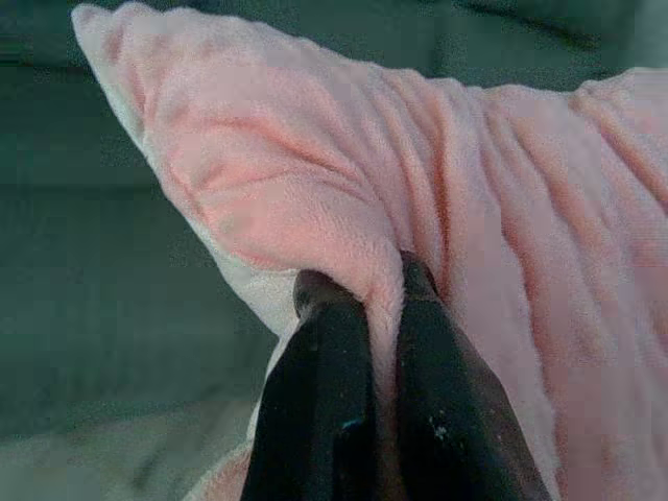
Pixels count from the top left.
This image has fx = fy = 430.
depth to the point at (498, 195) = 12.5 cm
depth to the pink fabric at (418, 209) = 11.1 cm
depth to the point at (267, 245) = 9.3 cm
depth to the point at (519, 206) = 12.3 cm
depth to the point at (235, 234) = 10.2 cm
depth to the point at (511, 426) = 6.2 cm
